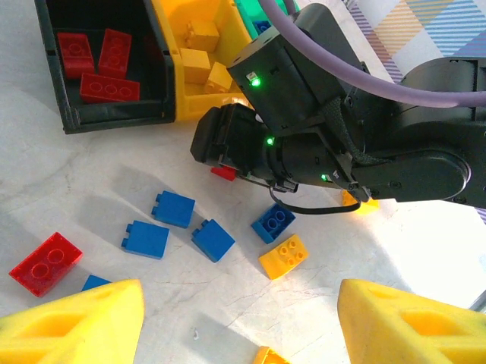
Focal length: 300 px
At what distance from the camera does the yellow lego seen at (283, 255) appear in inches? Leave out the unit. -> 14.1
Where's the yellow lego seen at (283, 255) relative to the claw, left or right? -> right
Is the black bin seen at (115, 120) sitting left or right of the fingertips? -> left
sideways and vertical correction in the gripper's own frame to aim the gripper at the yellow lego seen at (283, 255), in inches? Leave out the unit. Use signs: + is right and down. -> 2.1, 6.4
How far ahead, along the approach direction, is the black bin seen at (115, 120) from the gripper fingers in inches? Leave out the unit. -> 10.1
